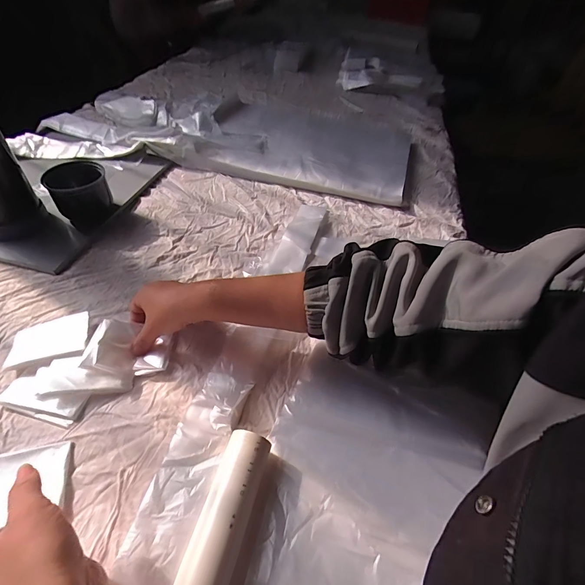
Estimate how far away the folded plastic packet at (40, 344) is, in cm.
41.3
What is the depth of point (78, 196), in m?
0.53
